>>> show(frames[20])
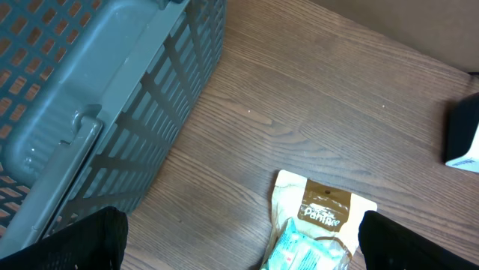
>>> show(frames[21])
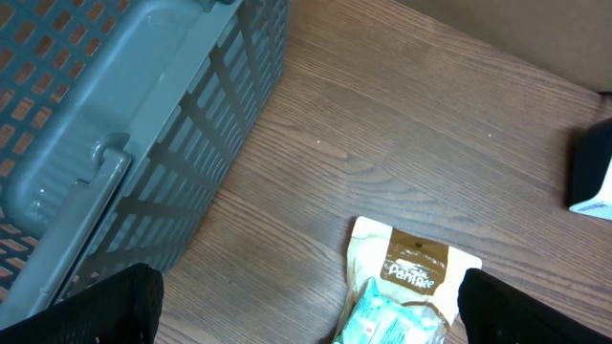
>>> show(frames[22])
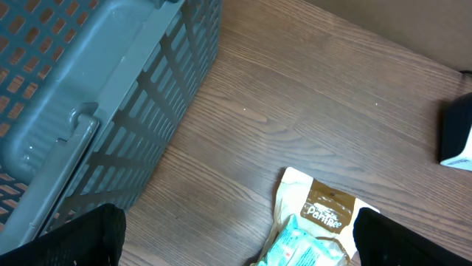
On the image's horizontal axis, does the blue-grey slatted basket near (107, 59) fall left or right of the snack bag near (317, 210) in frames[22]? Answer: left
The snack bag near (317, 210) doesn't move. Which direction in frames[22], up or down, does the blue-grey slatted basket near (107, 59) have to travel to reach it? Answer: down
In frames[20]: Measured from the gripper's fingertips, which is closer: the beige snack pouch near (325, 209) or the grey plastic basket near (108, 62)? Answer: the beige snack pouch
